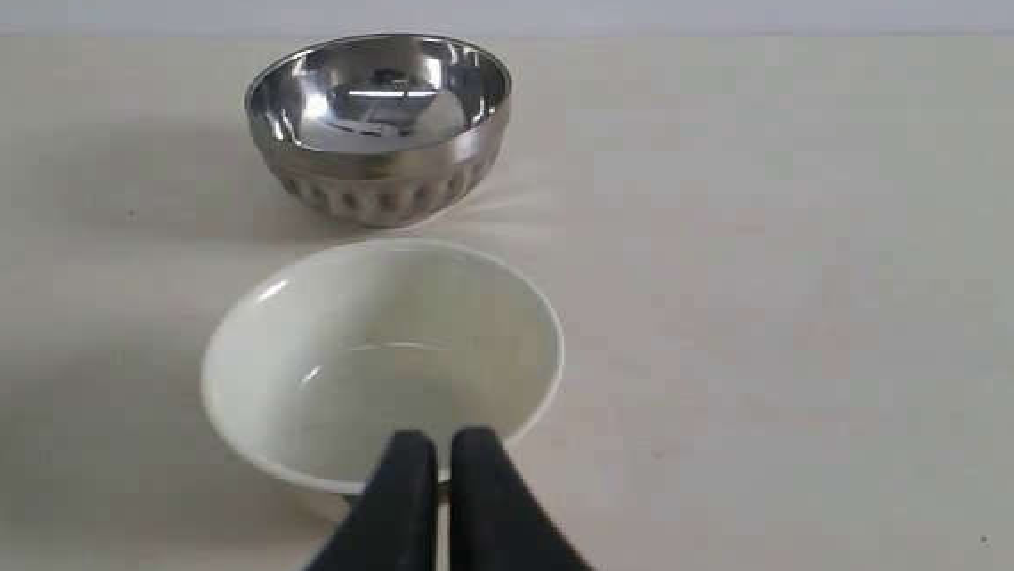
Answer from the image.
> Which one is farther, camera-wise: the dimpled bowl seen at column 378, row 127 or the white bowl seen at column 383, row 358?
The dimpled bowl
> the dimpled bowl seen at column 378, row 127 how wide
About 124 mm
